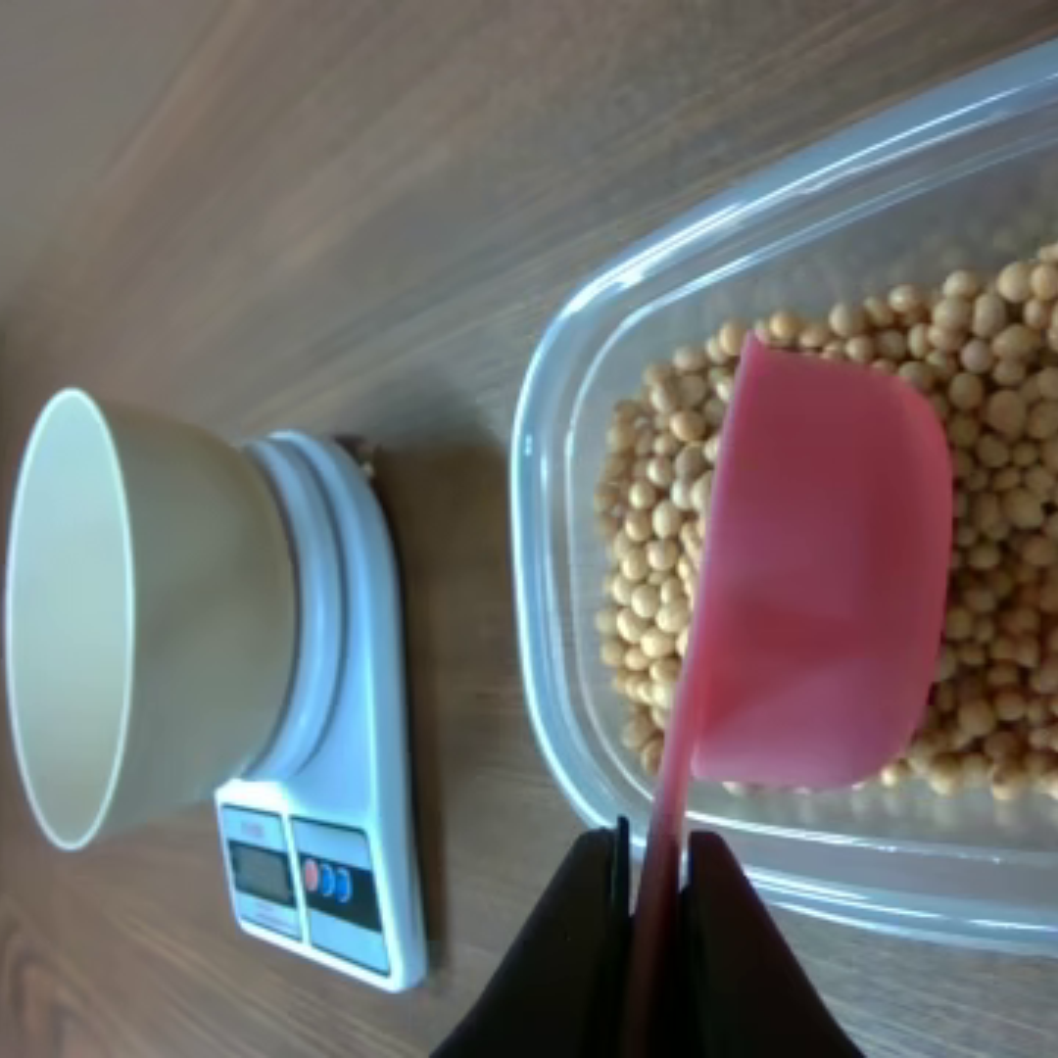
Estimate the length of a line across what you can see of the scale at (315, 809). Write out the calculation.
Real span: about 21.5 cm
Opposite edges: (288, 432), (327, 966)
Apparent span = sqrt((327 - 288)^2 + (966 - 432)^2) = 535 px
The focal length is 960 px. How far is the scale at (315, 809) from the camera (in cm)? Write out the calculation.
Depth = focal length * real span / apparent span = 960 * 21.5 / 535 = 38.6 cm
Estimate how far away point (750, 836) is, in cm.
16.5
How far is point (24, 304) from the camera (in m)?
0.853
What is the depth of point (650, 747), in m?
0.180
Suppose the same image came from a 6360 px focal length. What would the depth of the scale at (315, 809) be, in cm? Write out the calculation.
Depth = focal length * real span / apparent span = 6360 * 21.5 / 535 = 255.6 cm
